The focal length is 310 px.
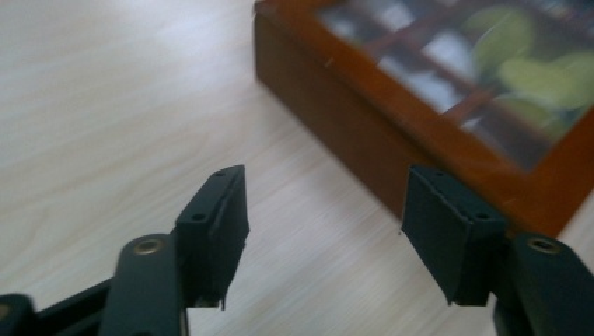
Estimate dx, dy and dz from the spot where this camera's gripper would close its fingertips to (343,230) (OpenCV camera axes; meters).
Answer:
(0.017, 0.028, 0.059)

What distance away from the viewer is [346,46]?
0.171m

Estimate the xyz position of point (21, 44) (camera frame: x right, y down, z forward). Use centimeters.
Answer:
(-20.5, -9.2, 22.5)

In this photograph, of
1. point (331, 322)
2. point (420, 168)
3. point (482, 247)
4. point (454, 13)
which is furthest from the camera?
point (454, 13)

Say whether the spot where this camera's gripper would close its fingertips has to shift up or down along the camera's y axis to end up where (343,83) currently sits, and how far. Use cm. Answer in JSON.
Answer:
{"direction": "up", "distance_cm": 5.3}

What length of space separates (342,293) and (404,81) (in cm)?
11.4

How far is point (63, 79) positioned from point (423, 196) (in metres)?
0.246

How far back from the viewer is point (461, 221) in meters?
0.071

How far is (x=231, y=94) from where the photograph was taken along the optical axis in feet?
0.728

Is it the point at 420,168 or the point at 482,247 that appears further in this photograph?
the point at 420,168

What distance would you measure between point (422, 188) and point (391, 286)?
90 millimetres

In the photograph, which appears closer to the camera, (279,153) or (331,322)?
(331,322)

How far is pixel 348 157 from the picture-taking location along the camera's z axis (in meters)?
0.189

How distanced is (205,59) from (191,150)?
89 millimetres

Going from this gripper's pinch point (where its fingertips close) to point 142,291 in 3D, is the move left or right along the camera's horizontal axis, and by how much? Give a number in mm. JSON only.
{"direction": "left", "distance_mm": 38}

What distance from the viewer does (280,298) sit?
0.150 m

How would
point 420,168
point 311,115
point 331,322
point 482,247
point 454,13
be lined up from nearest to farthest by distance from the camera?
point 482,247, point 420,168, point 331,322, point 311,115, point 454,13

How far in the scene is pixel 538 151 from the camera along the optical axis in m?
0.154

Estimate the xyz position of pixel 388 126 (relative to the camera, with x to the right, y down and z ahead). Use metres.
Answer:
(0.046, -0.021, 0.153)

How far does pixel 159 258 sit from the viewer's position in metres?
0.063

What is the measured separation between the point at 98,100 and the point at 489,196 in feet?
0.776

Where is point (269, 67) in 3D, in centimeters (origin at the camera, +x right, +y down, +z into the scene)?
(-1.9, -7.0, 21.0)

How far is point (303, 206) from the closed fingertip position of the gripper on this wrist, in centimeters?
6.7

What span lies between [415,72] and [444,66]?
2.2cm

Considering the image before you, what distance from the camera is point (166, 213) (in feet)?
0.549

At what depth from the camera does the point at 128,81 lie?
0.714ft
